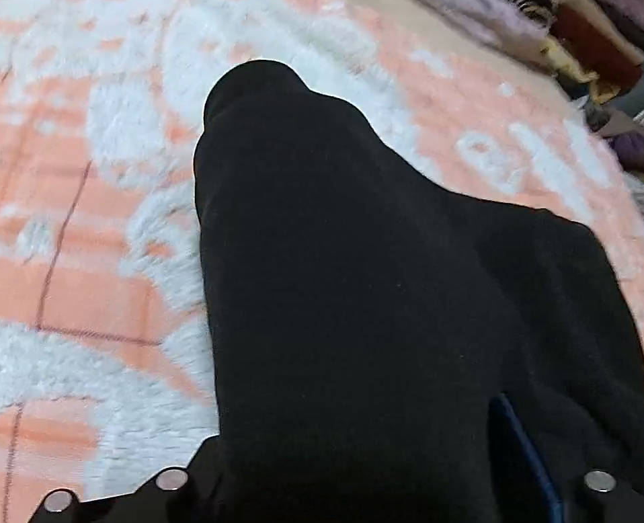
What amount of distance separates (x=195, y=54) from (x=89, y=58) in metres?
0.070

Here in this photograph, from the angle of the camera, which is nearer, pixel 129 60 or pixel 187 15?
pixel 129 60

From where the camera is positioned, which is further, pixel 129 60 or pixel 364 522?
pixel 129 60

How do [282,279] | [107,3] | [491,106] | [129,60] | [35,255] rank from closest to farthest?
[282,279], [35,255], [129,60], [107,3], [491,106]

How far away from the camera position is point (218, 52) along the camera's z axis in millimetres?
246

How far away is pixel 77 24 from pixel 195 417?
26.6 cm

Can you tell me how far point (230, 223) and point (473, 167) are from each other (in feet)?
0.766

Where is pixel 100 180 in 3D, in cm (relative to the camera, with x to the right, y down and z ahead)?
(-9.9, -3.7, 16.3)

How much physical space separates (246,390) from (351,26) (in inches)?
14.43

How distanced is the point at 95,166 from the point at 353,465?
164mm

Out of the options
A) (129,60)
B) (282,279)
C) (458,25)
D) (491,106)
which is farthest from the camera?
(458,25)

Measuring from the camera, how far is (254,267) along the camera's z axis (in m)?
0.116

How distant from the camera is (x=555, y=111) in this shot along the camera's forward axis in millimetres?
536

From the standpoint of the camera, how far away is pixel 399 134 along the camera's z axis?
277mm

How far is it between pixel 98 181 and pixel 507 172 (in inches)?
12.05

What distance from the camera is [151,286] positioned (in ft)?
0.488

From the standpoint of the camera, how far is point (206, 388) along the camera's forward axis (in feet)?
0.451

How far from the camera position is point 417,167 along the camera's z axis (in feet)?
0.866

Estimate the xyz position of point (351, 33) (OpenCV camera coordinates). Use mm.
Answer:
(20, -211, 340)

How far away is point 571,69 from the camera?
1.270m

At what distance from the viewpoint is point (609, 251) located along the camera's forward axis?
0.346m

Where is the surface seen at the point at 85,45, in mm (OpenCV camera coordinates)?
(-155, -138, 206)

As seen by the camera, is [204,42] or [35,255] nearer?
[35,255]
